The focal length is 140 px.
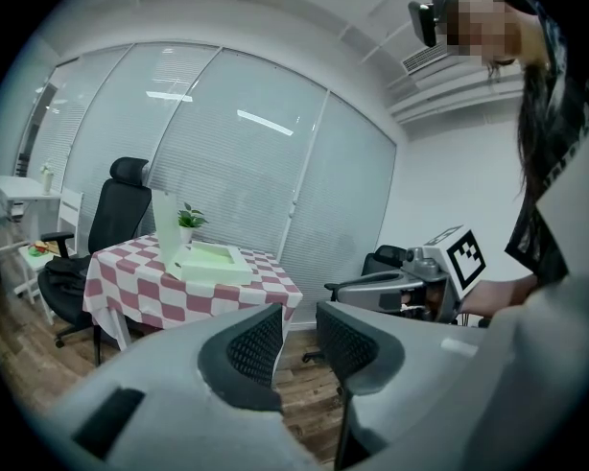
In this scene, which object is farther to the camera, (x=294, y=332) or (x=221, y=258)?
(x=294, y=332)

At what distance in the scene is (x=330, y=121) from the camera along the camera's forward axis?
111.5 cm

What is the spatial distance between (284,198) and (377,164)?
1144 mm

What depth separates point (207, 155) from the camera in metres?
0.855

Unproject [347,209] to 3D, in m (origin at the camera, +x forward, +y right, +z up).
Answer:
(1.312, 0.506, 0.247)

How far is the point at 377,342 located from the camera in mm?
48

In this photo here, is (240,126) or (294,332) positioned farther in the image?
(294,332)

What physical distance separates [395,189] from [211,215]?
1907 mm

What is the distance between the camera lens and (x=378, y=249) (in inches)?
49.42

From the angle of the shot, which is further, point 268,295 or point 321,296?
point 321,296

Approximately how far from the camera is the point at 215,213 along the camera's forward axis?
3.109ft

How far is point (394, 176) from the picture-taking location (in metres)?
1.455

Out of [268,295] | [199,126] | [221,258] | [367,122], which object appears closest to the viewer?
[268,295]

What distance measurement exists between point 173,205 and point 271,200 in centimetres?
67.6

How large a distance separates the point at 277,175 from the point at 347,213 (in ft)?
2.413

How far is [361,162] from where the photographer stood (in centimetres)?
129.0

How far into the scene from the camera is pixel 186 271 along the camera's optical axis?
39.2 cm

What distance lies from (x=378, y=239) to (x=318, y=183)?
3.179ft

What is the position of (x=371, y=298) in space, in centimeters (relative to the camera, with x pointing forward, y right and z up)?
(14.4, 8.7, -7.2)

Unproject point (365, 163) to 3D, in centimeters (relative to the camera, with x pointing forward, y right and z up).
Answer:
(130.9, 72.6, 74.7)

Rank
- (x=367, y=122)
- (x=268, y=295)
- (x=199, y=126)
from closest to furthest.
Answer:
(x=268, y=295), (x=199, y=126), (x=367, y=122)

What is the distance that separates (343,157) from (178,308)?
5.058 ft

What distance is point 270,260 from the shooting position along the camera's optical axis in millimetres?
926
